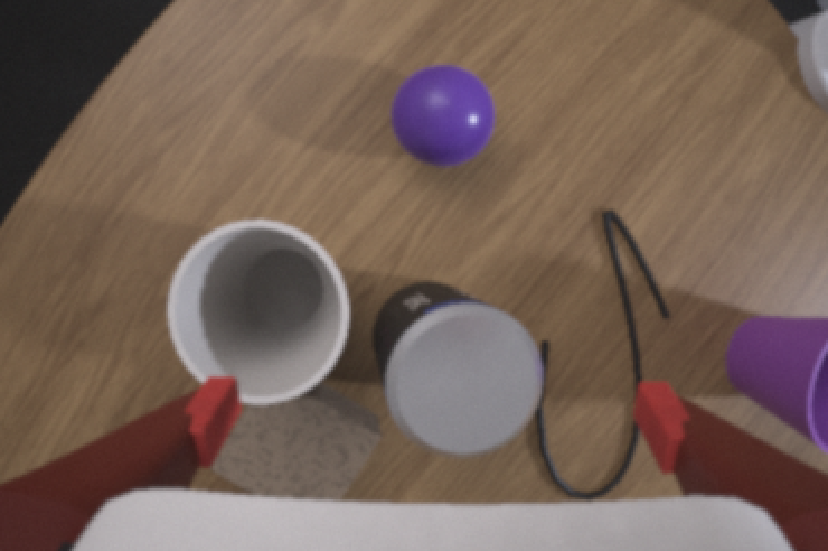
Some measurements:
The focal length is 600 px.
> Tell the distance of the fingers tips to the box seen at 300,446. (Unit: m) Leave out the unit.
0.195
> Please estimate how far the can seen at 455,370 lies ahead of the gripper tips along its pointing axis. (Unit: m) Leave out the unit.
0.088
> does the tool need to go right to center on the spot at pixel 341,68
no
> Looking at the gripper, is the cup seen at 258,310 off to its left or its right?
left
